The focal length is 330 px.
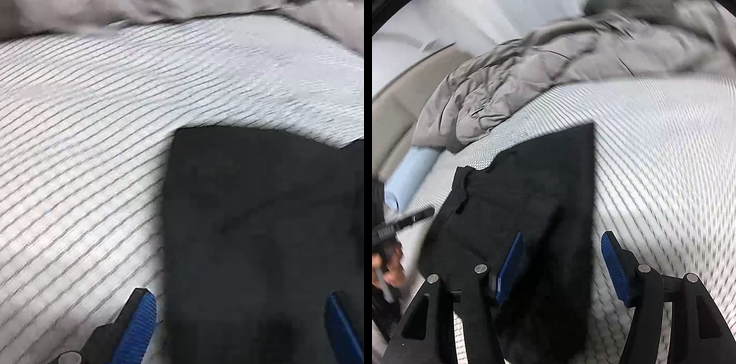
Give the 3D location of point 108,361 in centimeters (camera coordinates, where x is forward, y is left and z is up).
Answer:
(7.5, 2.1, -4.5)

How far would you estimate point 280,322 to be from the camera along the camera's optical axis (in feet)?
0.398

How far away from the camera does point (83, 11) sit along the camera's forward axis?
33.2cm

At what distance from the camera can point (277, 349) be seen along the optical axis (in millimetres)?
112

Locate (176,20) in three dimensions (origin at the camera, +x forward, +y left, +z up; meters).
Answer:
(0.387, 0.014, 0.206)

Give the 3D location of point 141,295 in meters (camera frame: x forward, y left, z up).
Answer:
(0.109, 0.015, -0.039)

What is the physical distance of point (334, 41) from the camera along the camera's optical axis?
450mm

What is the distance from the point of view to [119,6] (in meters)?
0.351

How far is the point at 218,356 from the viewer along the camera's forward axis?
0.111 metres

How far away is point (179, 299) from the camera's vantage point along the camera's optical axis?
0.134m

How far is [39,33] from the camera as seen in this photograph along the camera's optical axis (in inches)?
12.66

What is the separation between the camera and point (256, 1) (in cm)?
42.6
